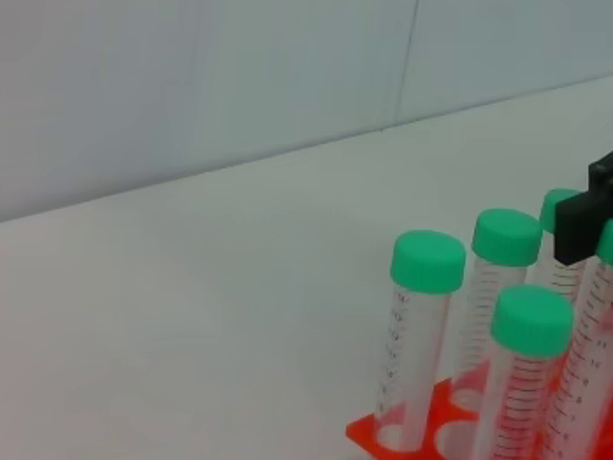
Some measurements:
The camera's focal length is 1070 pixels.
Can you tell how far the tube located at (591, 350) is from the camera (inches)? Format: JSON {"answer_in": 12.5}
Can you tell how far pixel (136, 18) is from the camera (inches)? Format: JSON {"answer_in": 21.9}
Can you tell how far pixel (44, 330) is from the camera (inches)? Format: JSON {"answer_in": 18.0}
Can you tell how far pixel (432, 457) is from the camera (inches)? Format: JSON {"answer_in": 12.8}
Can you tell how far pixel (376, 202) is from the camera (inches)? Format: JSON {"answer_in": 24.7}
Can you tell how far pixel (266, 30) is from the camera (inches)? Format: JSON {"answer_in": 24.6}
